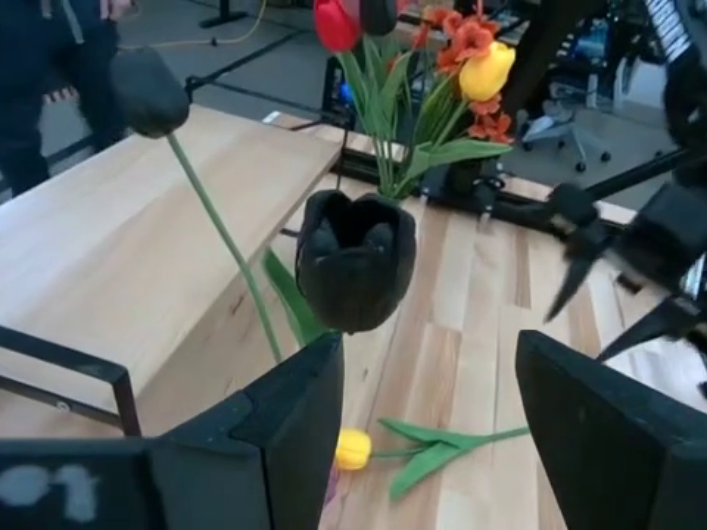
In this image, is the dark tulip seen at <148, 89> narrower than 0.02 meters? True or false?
false
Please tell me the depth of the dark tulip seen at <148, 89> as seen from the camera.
The dark tulip seen at <148, 89> sits about 25.2 centimeters away.
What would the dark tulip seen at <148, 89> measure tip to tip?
4.9 centimeters or so.
